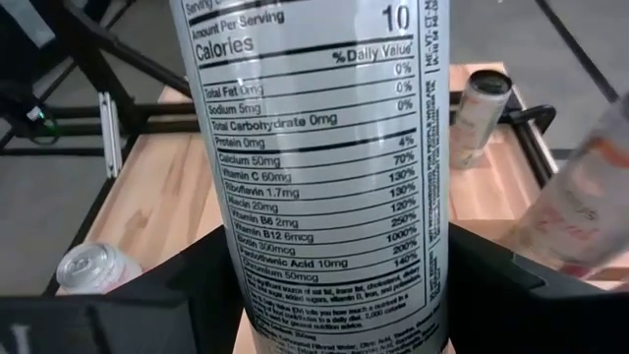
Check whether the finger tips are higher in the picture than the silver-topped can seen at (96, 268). yes
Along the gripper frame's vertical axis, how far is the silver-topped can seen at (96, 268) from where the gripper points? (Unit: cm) down by 16.4 cm
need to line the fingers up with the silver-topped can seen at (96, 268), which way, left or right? left
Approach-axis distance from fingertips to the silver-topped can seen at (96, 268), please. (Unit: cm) ~19.2 cm
